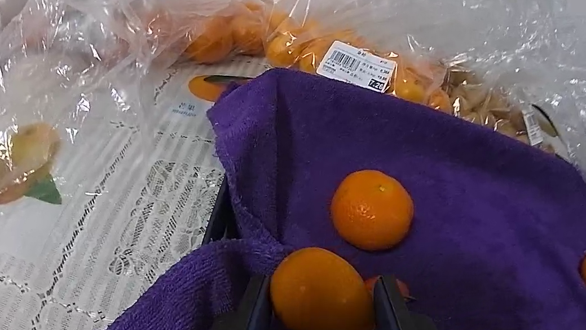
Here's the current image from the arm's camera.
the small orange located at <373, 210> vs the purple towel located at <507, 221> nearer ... the small orange
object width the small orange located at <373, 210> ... 1.6 inches
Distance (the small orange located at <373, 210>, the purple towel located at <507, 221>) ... 4.9 inches
